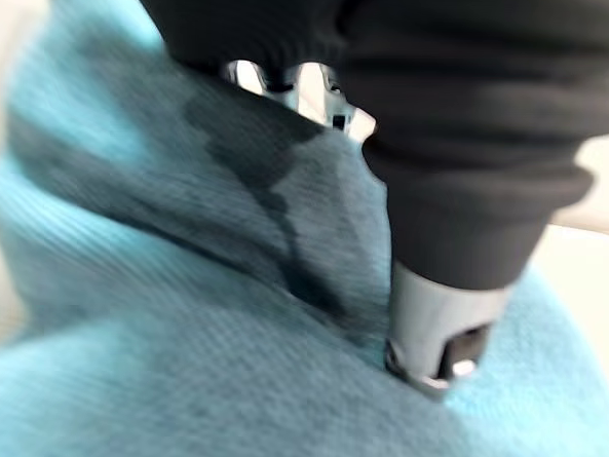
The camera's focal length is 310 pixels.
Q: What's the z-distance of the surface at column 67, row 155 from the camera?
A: 4.2 inches
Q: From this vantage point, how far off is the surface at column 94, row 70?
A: 4.4 inches
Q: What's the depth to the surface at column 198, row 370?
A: 3.4 inches
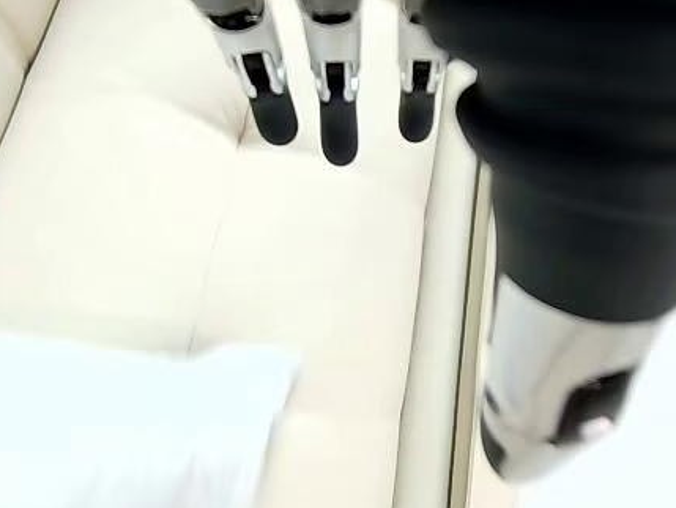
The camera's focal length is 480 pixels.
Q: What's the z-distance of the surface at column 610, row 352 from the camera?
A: 2.9 inches
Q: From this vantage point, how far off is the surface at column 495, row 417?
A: 3.8 inches
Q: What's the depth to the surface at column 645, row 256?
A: 2.4 inches
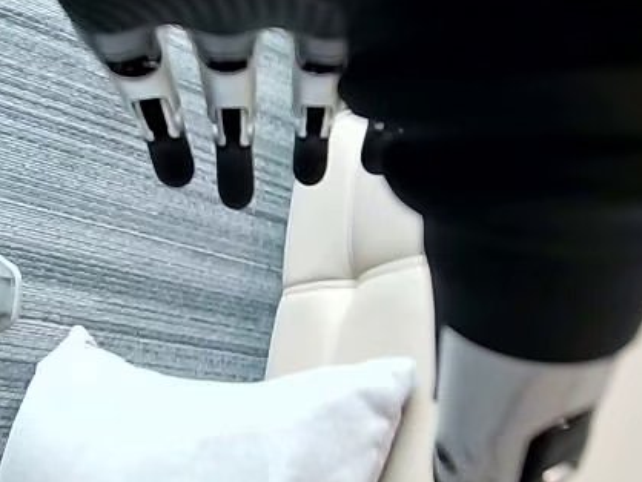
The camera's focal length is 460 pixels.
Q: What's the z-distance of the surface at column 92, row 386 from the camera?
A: 15.5 inches
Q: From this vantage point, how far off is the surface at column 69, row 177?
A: 20.9 inches
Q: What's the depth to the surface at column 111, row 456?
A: 12.9 inches
